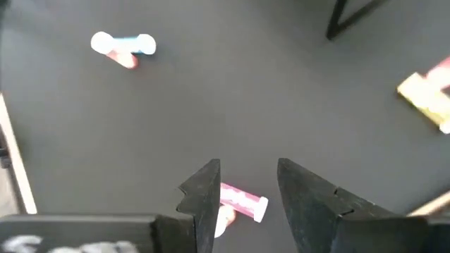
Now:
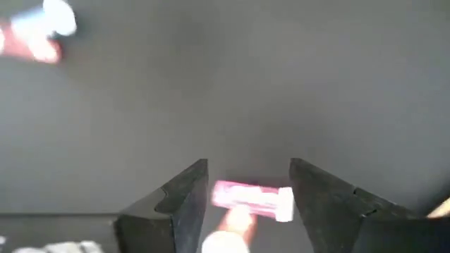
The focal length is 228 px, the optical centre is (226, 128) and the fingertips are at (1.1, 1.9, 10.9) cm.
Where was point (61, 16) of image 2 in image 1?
[146, 43]
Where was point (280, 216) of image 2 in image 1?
[255, 217]
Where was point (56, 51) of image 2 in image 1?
[134, 63]
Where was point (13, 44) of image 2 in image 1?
[112, 52]
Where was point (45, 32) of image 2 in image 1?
[133, 49]
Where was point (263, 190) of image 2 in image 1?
[247, 195]
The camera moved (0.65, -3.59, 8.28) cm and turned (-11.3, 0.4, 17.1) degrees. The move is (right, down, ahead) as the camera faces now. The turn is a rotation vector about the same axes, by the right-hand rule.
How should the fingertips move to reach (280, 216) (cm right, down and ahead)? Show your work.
Match in image 1: (255, 217)
Lens distortion: small
Corrected for the turn = (255, 217) rotated by (11.3, -0.4, -17.1) degrees = (269, 158)
Disparity in y = 158 - 216 = -58 px
Pixels from centre = 158 - 128 = 30 px
Depth = (focal length · move down - pixels from centre · move ahead) / disparity = (228 · (-3.59) - 30 · 8.28) / (-58) = (-818.52 - 248.4) / (-58) = -1066.92 / (-58) = 18.4 cm
Right of the camera = (x - centre x) · depth / focal length = (280 - 226) · 18.4 / 228 = 4.4 cm
Down from the camera = (y - centre y) · depth / focal length = (216 - 128) · 18.4 / 228 = 7.1 cm
Offset = (right, down, depth) - fingertips = (4.4, 7.1, 18.4) - (1.1, 1.9, 10.9) = (3.3, 5.2, 7.5) cm
Would closing now pinch that exact spot? no
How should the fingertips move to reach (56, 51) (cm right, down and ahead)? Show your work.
Match in image 1: (134, 63)
Lens distortion: small
Corrected for the turn = (134, 63) rotated by (11.3, -0.4, -17.1) degrees = (103, 45)
Disparity in x = 103 - 56 = 47 px
Pixels from centre = 103 - 226 = -123 px
Depth = (focal length · move right - pixels from centre · move ahead) / disparity = (228 · 0.65 - (-123) · 8.28) / 47 = (148.2 - (-1018.44)) / 47 = 1166.64 / 47 = 24.8 cm
Right of the camera ≈ -18.8 cm
Down from the camera ≈ -8.4 cm
Offset = (right, down, depth) - fingertips = (-18.8, -8.4, 24.8) - (1.1, 1.9, 10.9) = (-19.9, -10.3, 13.9) cm
Would closing now pinch that exact spot? no
